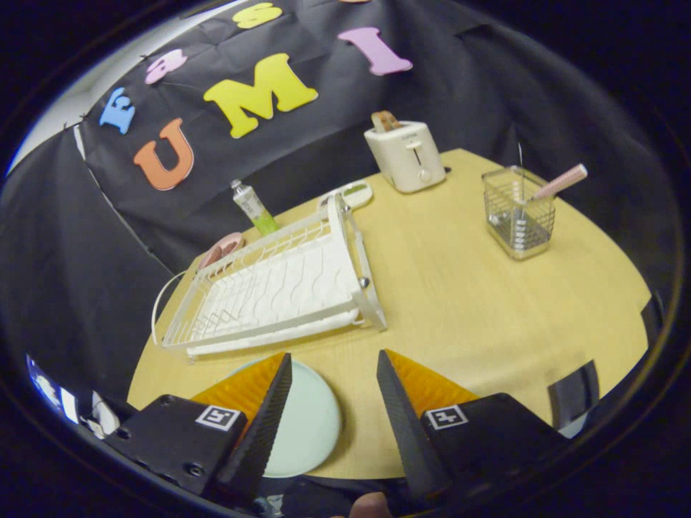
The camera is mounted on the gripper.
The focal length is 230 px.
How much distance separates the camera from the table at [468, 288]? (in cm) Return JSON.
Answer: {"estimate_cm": 24.1}
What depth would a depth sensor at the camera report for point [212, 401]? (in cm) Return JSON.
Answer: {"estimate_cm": 7.0}
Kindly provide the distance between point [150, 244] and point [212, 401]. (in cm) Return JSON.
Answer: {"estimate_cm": 113.9}
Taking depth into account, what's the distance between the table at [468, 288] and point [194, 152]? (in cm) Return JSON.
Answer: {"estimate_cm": 96.6}
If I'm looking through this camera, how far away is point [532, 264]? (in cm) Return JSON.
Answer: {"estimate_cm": 21.7}
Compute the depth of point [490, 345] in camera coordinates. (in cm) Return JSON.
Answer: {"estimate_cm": 17.5}
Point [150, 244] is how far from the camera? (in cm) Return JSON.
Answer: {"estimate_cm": 80.2}
